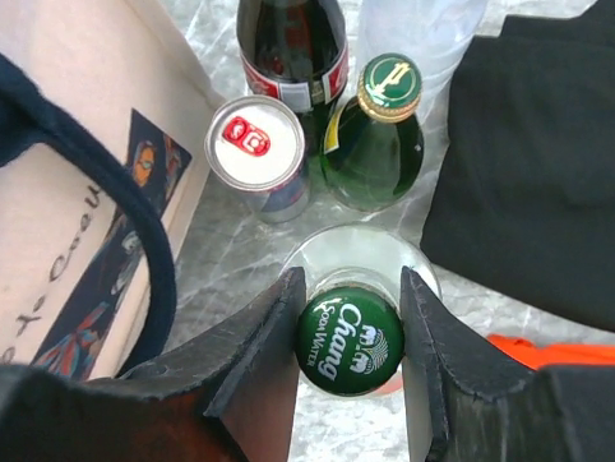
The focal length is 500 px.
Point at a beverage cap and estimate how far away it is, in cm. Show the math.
Location: (350, 342)
Endpoints: (350, 286), (350, 394)
Apparent span = 394 - 286 = 108 px
Real span: about 2.6 cm
Depth = focal length * real span / apparent span = 500 * 2.6 / 108 = 12.0 cm
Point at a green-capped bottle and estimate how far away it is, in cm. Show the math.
Location: (373, 144)
Endpoints: (327, 132), (421, 132)
Apparent span = 421 - 327 = 94 px
Real span: about 5.3 cm
Depth = focal length * real span / apparent span = 500 * 5.3 / 94 = 28.2 cm
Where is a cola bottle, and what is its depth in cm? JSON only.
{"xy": [290, 14], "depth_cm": 21.4}
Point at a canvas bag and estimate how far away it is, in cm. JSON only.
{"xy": [49, 272], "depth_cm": 18.6}
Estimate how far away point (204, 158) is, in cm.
38.0
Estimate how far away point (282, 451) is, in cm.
11.6
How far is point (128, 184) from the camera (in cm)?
19.4
